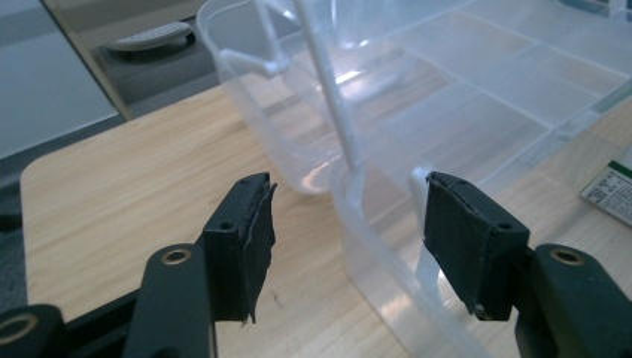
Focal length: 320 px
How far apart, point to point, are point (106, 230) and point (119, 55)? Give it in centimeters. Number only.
174.9
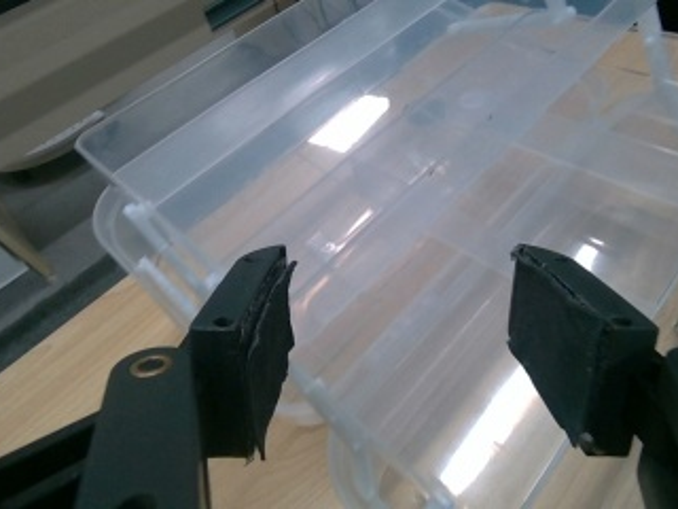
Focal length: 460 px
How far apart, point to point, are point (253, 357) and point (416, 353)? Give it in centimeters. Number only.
25.9
